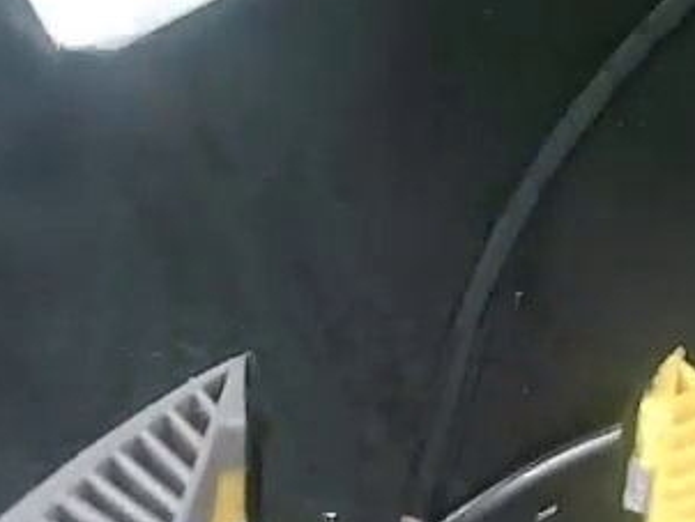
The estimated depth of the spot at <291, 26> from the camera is 165 millimetres.
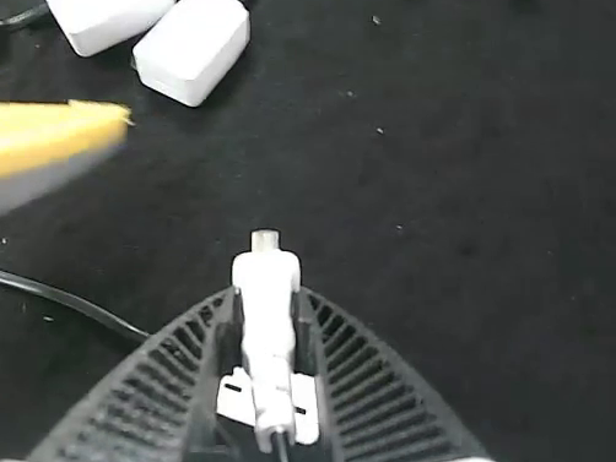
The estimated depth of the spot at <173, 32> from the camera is 225 millimetres.
